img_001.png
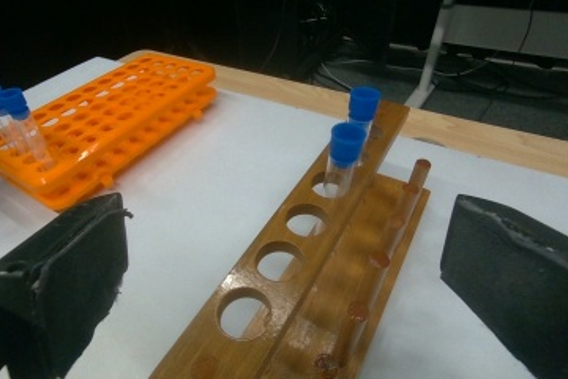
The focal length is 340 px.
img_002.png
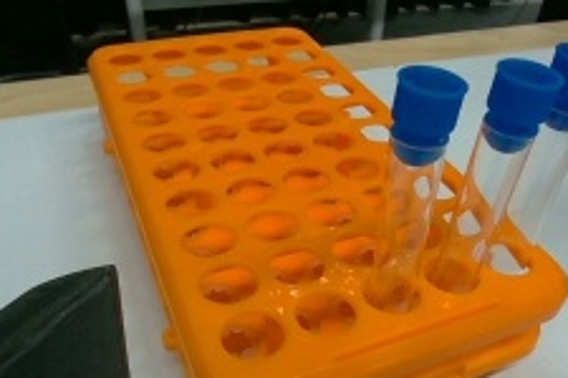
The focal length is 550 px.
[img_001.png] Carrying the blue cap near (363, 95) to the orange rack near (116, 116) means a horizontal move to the left in the frame.
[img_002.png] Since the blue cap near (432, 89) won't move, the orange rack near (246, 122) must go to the right in the image to meet it.
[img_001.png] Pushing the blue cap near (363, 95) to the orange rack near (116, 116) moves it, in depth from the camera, farther
